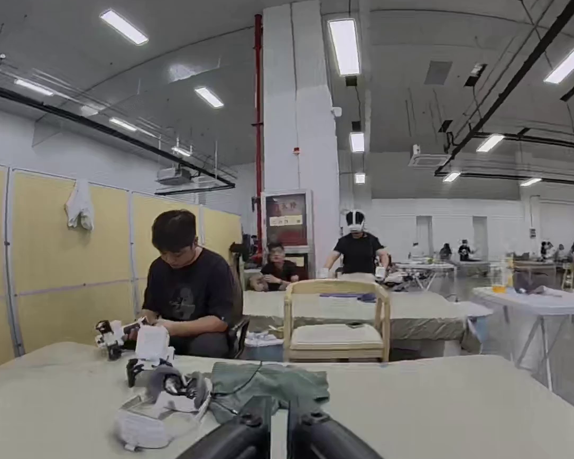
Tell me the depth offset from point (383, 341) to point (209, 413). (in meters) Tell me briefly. Looks like -0.74 m.
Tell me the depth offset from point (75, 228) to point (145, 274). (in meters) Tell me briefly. Looks like 0.59 m.
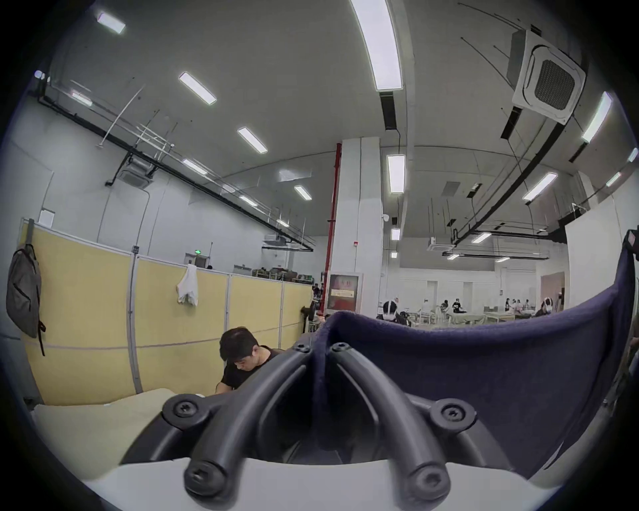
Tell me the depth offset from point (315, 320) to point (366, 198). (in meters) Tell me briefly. Looks like 0.93 m.
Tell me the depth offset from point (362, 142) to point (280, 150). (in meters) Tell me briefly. Looks like 0.88 m.
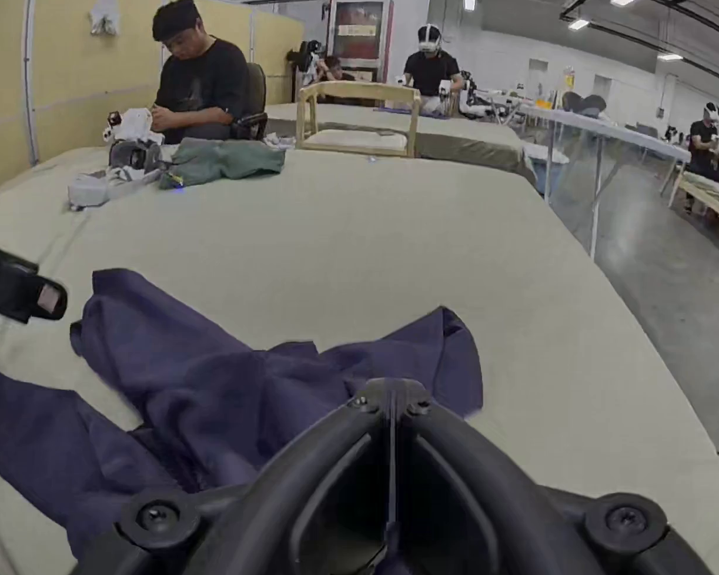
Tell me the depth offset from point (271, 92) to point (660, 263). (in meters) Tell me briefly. Looks like -1.26 m.
